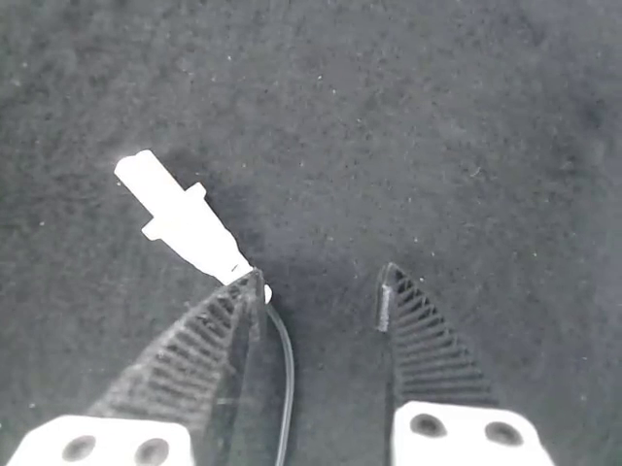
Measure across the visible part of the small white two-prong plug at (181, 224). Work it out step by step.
Real span ≈ 4.1 cm
Endpoints: (138, 152), (214, 277)
Span in pixels = sqrt((214 - 138)^2 + (277 - 152)^2) = 146 px
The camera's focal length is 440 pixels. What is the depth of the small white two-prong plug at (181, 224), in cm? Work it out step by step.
Depth = focal length * real span / span in pixels = 440 * 4.1 / 146 = 12.4 cm
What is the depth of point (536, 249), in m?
0.138
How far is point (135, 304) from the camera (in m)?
0.128
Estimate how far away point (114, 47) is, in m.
0.125
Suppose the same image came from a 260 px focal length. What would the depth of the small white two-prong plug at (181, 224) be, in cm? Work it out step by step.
Depth = focal length * real span / span in pixels = 260 * 4.1 / 146 = 7.3 cm
